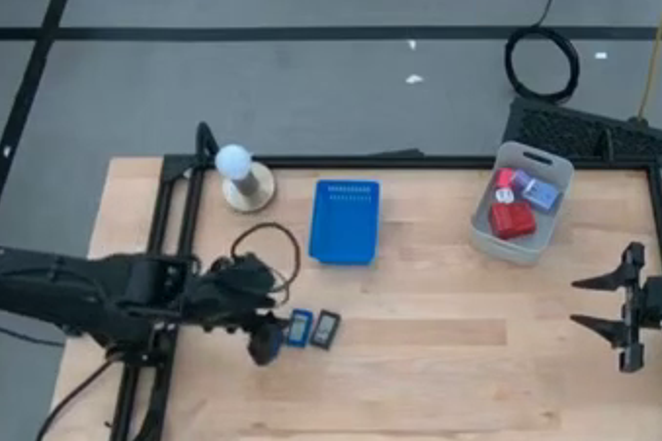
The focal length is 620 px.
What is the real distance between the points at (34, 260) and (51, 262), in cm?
1.9
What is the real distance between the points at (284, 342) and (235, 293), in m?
0.121
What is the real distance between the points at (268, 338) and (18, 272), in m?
0.305
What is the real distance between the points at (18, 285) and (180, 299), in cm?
18.4
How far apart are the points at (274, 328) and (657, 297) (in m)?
0.513
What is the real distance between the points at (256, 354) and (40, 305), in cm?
29.5
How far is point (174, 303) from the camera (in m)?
0.761
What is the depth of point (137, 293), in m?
0.740
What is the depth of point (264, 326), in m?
0.856
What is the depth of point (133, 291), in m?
0.739
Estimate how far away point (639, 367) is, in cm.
83.1
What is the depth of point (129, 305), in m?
0.742
